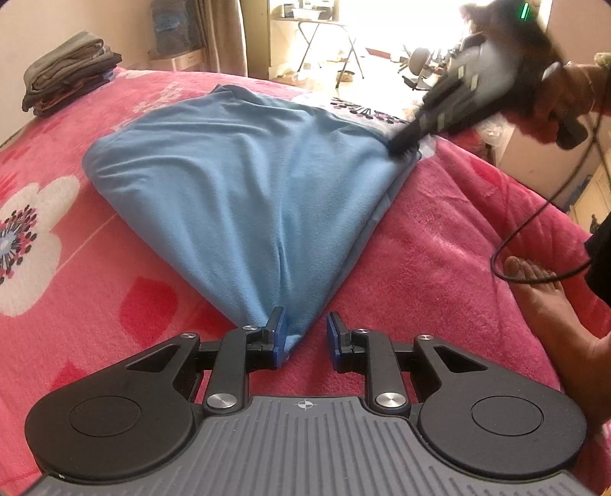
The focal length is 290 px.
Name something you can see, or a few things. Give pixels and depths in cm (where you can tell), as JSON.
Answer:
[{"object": "black cable", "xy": [535, 214]}, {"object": "light blue garment", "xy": [248, 183], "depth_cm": 22.6}, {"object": "pink flowered blanket", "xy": [458, 248], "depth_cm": 21.5}]

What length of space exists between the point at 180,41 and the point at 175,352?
1764 millimetres

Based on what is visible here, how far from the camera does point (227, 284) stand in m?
0.172

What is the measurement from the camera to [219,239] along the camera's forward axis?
19.4 centimetres

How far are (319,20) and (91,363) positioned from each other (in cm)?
194.6

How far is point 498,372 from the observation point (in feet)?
0.205

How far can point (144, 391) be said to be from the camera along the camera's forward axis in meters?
0.058

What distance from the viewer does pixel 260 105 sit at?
29.7cm

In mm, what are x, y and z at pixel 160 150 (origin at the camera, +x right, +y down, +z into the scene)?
(-147, -100, 250)

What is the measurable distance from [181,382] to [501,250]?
11.06 inches

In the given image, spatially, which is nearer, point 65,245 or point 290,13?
point 65,245

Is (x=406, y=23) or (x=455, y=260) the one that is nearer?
(x=455, y=260)

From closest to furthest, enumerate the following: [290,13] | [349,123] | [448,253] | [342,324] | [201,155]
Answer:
[342,324] → [448,253] → [201,155] → [349,123] → [290,13]

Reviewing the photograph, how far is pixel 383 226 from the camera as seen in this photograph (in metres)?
0.221

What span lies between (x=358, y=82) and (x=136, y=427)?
2.264 m

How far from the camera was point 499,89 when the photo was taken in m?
0.132

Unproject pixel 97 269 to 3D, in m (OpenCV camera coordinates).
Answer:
(-0.170, 0.017, 0.188)

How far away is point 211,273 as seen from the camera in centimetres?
17.6
